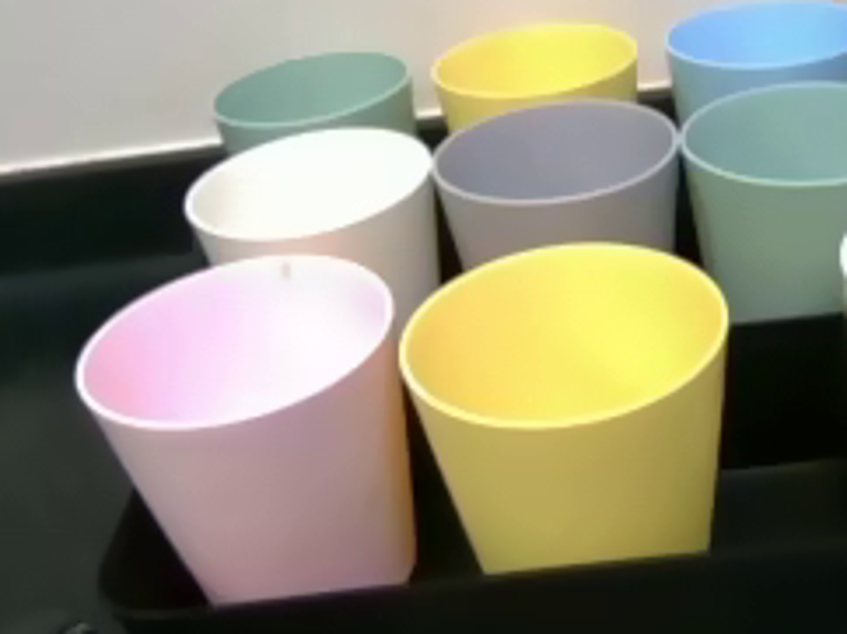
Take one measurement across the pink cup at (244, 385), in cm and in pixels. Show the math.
Actual size: about 8.8 cm
Edge pixels: (231, 261), (268, 596)
Size in the image = sqrt((268 - 231)^2 + (596 - 261)^2) = 337 px
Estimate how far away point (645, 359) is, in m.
0.295
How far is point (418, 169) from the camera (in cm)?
35.8
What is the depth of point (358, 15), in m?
0.479
